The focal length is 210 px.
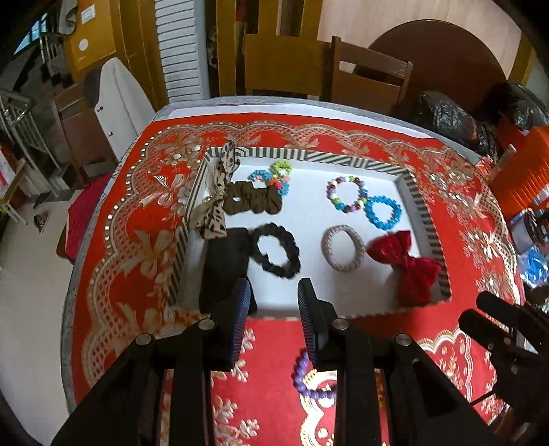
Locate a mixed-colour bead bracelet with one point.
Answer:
[348,193]

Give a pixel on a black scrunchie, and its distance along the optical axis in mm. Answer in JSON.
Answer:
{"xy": [276, 254], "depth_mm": 245}

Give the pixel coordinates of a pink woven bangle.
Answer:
(343, 248)

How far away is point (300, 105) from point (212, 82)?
0.806 meters

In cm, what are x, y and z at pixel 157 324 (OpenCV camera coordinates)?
(-13.1, 10.5, 19.1)

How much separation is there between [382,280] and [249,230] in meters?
0.179

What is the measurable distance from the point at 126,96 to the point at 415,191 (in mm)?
903

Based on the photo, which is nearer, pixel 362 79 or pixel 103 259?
pixel 103 259

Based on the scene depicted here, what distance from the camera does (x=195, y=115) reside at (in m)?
0.403

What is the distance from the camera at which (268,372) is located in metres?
0.179

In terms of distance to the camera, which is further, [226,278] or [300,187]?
[300,187]

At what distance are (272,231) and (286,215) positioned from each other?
35mm

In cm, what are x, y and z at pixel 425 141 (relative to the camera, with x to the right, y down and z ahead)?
(41.9, -24.6, 43.8)

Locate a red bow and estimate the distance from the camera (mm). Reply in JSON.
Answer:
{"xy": [408, 266], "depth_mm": 224}

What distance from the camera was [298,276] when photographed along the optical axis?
23.3 centimetres

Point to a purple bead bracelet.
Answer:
(304, 372)

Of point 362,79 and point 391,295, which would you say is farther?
point 362,79

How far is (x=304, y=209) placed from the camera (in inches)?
11.04

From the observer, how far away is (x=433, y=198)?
0.327 metres

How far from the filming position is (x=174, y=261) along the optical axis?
0.639 ft

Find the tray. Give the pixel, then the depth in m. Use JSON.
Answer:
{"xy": [422, 209], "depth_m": 0.268}

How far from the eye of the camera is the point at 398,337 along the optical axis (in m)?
0.064

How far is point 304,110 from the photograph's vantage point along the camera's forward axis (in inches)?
16.96
